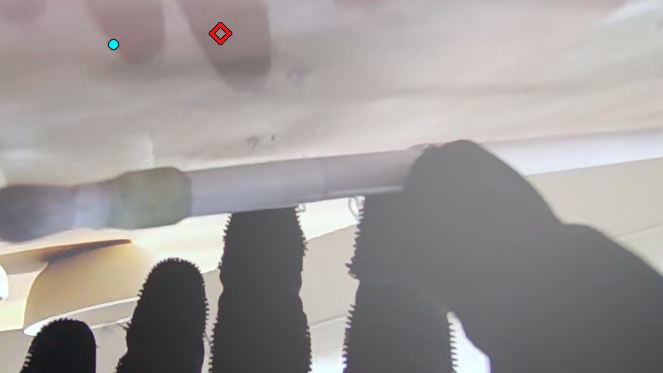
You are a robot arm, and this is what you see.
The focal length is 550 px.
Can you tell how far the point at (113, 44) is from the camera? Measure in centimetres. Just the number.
7.3
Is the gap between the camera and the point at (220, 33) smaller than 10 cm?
Yes
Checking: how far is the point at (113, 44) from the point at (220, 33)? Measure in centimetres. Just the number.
1.5
